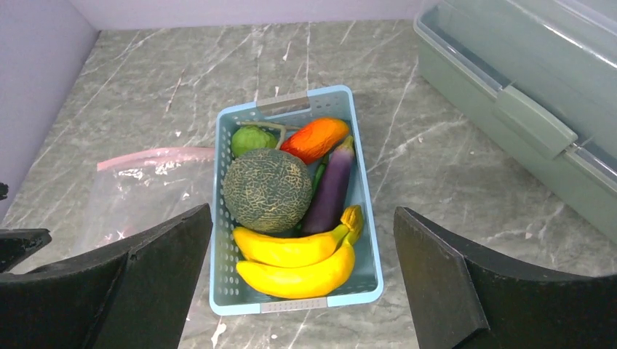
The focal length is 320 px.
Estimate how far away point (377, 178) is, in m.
0.48
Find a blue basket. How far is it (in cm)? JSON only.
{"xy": [292, 109], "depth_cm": 50.2}
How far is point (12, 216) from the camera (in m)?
0.61
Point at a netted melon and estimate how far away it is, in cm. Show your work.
Position in the image: (266, 182)
Edge pixels: (224, 179), (310, 201)
Apparent size = sqrt((310 - 224)**2 + (201 - 179)**2) = 89 px
True size ~ 11.4 cm
Distance = focal length * true size / apparent size = 320 * 11.4 / 89 = 41.0 cm
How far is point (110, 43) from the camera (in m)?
0.74
